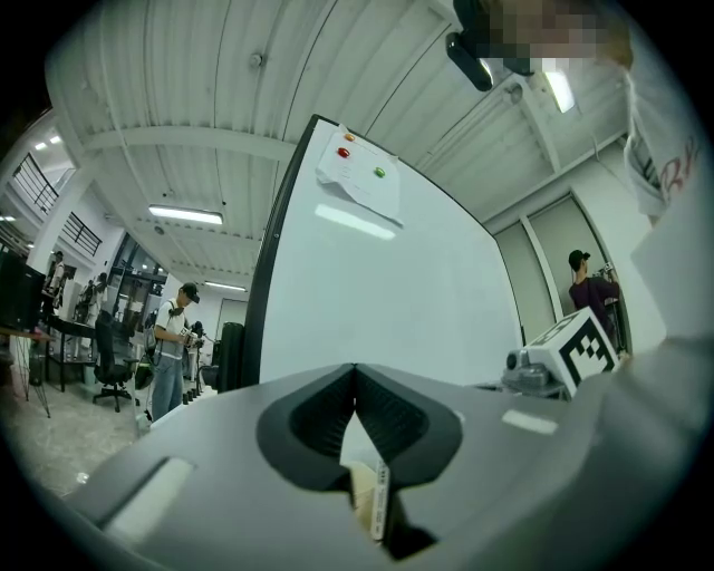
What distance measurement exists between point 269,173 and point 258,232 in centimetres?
116.3

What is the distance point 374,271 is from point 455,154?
5.887 ft

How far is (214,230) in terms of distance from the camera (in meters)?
2.138

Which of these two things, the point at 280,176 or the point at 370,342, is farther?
the point at 280,176

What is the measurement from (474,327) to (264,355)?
45.5 centimetres

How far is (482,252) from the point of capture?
0.577 meters

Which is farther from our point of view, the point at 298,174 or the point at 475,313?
the point at 475,313

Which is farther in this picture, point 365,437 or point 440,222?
point 440,222

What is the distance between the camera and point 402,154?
1291 mm

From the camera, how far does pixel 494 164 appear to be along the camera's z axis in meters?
1.217

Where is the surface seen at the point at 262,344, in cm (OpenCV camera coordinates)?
(-9.3, 5.9, 14.9)

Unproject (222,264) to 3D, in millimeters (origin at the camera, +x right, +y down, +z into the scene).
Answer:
(-2994, -444, 3175)

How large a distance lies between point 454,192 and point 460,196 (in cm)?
11.9

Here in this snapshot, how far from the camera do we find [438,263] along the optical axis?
35.9 centimetres

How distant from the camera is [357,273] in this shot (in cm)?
23.5

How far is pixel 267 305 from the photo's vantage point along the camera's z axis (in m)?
0.162

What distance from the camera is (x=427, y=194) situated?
0.459m
